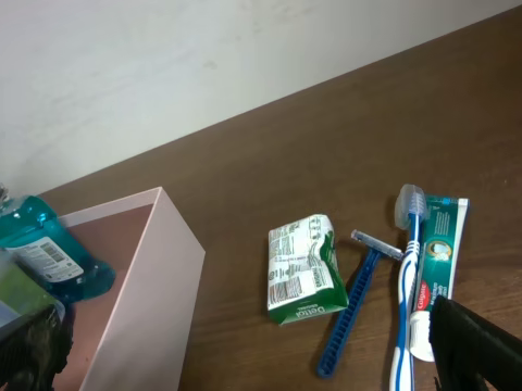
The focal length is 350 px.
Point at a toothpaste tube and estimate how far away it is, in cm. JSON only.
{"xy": [444, 226], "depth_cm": 26.5}
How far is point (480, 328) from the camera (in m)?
0.070
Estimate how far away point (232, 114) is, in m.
0.622
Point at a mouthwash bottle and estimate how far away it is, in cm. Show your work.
Location: (19, 224)
Edges: (15, 252), (51, 210)
Size in the image = √((51 − 15)² + (252 − 210)²) = 55 px
Actual size ≈ 5.4 cm
Distance from the camera = focal length × actual size ÷ size in the image = 350 × 5.4 ÷ 55 = 34.4 cm
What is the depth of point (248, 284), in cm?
31.6
